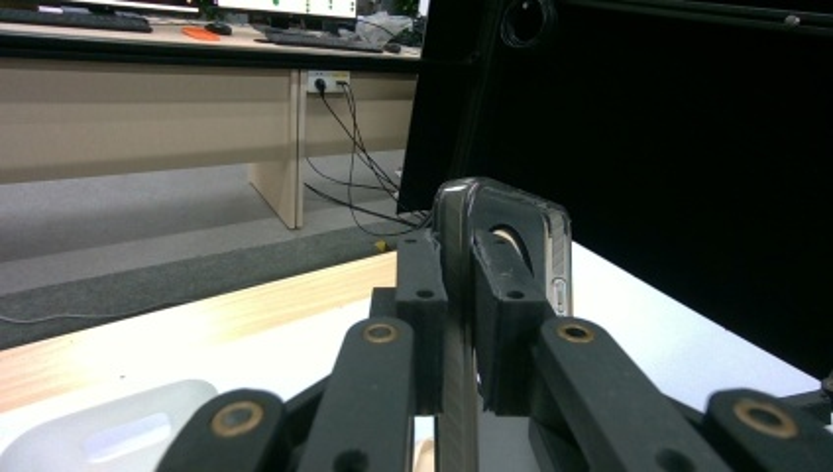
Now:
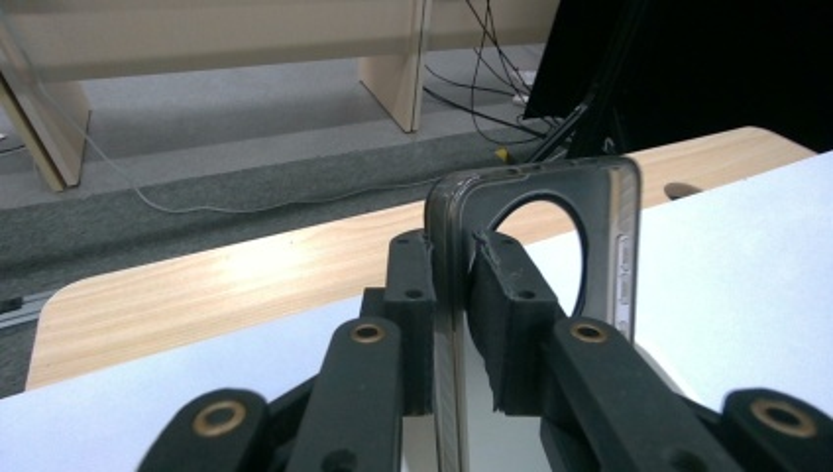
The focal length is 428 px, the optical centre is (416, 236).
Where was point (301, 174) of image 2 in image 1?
[179, 274]
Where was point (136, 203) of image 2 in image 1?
out of view
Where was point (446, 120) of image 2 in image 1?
[330, 217]
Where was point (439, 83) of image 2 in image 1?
[325, 182]
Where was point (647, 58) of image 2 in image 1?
[484, 162]
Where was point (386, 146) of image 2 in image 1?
[269, 243]
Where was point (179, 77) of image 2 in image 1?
[55, 182]
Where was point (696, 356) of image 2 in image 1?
hidden
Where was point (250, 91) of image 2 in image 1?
[133, 194]
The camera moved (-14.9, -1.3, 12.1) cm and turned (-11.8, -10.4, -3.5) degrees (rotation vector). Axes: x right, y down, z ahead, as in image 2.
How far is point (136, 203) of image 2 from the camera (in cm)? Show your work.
Match in image 1: out of view, so can't triangulate
Depth: about 133.2 cm
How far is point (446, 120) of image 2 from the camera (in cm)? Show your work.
Match in image 1: (330, 217)
Lens distortion: small
With the camera's turn undone = (330, 217) rotated by (11.8, 10.4, 3.5) degrees = (412, 125)
Shift in x = 412 - 446 = -34 px
Pixels from centre = 412 - 416 = -4 px
Depth = (focal length * move right - pixels from centre * move ahead) / shift = (428 * (-14.9) - (-4) * 12.1) / (-34) = (-6377.2 - (-48.4)) / (-34) = -6328.8 / (-34) = 186.1 cm
